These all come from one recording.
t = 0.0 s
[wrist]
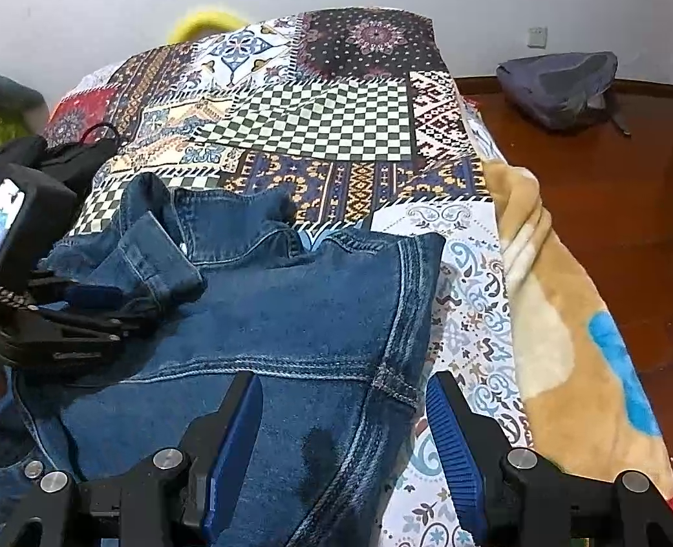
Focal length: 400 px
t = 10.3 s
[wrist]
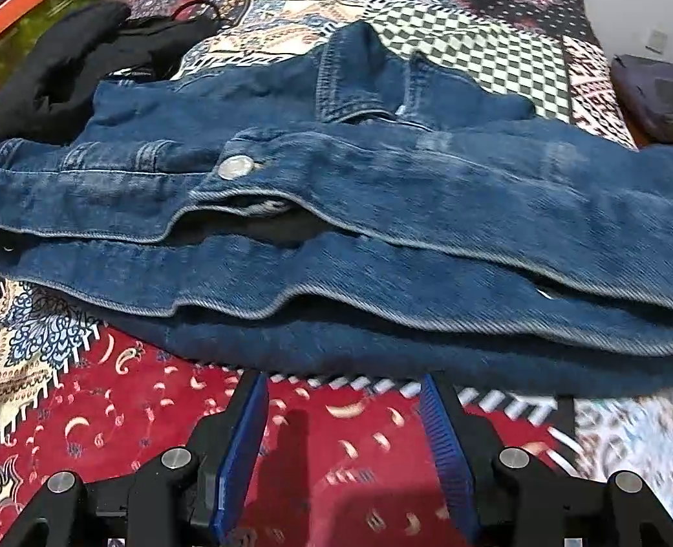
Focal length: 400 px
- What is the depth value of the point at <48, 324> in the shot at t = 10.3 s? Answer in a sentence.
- The point at <48, 324> in the shot at t = 10.3 s sits 21.2 cm from the camera.
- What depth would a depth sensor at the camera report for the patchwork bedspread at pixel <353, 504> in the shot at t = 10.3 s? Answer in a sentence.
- From the lens, the patchwork bedspread at pixel <353, 504> in the shot at t = 10.3 s is about 10.9 cm away.
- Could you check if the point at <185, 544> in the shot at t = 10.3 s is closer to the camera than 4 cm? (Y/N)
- N
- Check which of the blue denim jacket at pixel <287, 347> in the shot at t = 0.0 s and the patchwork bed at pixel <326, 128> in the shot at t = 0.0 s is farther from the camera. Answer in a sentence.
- Looking at the blue denim jacket at pixel <287, 347> in the shot at t = 0.0 s and the patchwork bed at pixel <326, 128> in the shot at t = 0.0 s, the one further back is the patchwork bed.
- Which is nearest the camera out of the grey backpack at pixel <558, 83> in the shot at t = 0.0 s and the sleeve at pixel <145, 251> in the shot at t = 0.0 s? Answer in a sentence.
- Between the grey backpack at pixel <558, 83> in the shot at t = 0.0 s and the sleeve at pixel <145, 251> in the shot at t = 0.0 s, the one closer to the camera is the sleeve.
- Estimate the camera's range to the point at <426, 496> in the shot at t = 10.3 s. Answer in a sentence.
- The distance from the camera to the point at <426, 496> in the shot at t = 10.3 s comes out to 10.7 cm.
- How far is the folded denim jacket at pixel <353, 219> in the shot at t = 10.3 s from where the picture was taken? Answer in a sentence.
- In camera coordinates, the folded denim jacket at pixel <353, 219> in the shot at t = 10.3 s has a depth of 15.2 cm.
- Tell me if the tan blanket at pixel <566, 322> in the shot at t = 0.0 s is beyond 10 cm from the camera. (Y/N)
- Y
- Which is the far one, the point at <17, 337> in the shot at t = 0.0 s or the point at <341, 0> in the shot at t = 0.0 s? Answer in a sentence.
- Of the point at <17, 337> in the shot at t = 0.0 s and the point at <341, 0> in the shot at t = 0.0 s, the one with the larger depth is the point at <341, 0> in the shot at t = 0.0 s.
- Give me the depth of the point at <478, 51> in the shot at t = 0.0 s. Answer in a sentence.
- Relative to the camera, the point at <478, 51> in the shot at t = 0.0 s sits at a depth of 129.6 cm.
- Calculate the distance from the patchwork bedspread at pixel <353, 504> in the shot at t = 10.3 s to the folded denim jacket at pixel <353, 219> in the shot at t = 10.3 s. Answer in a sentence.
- The patchwork bedspread at pixel <353, 504> in the shot at t = 10.3 s and the folded denim jacket at pixel <353, 219> in the shot at t = 10.3 s are 10.1 cm apart.
